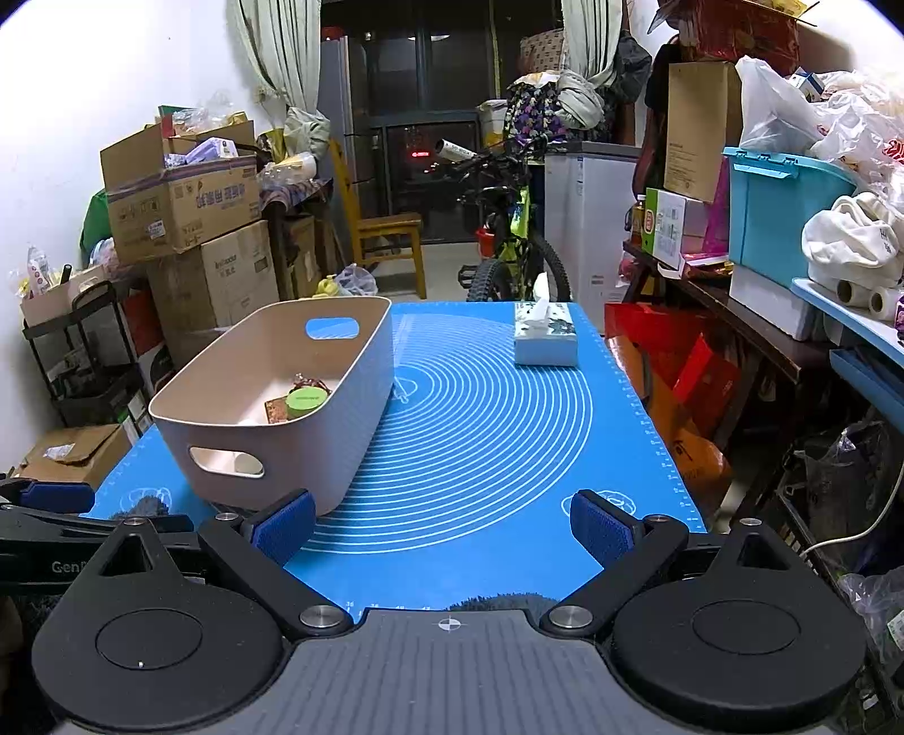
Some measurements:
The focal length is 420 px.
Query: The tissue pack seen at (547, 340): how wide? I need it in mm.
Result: 88 mm.
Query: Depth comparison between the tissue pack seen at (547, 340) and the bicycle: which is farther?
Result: The bicycle.
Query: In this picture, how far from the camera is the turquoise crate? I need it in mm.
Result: 568 mm.
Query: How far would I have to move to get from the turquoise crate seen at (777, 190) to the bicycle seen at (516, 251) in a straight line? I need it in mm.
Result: 806 mm.
